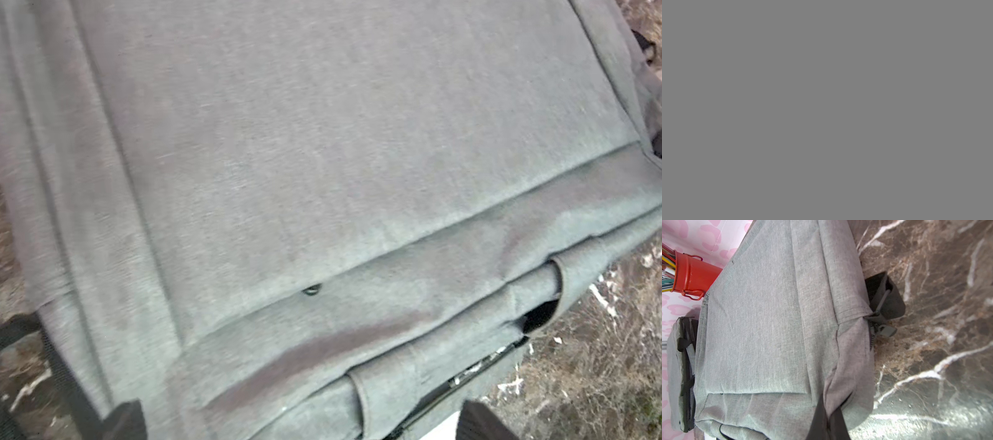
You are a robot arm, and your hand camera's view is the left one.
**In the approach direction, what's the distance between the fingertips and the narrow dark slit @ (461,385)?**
0.111 m

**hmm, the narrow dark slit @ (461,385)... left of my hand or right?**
right

